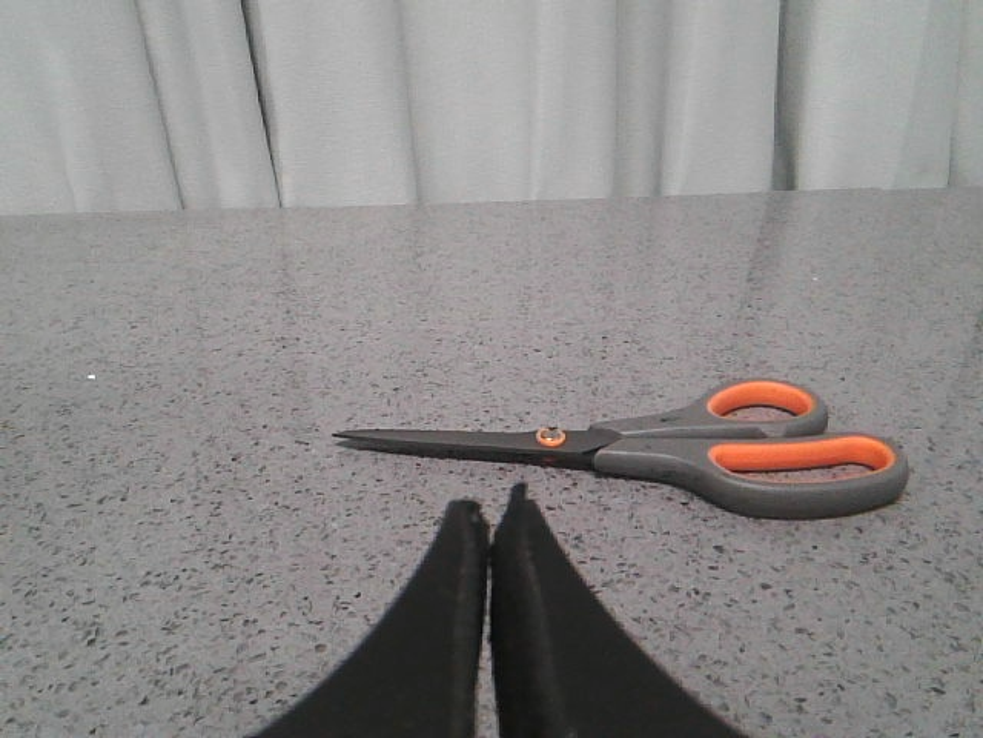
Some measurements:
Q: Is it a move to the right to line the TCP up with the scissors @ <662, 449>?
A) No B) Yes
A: B
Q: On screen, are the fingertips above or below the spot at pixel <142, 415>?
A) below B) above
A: A
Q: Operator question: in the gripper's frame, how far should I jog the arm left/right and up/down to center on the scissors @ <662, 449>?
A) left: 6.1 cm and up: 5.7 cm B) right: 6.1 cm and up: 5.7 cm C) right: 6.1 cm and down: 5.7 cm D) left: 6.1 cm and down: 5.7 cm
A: C
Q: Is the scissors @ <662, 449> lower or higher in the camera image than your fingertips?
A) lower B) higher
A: B
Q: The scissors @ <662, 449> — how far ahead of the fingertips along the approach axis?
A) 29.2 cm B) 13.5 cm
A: B
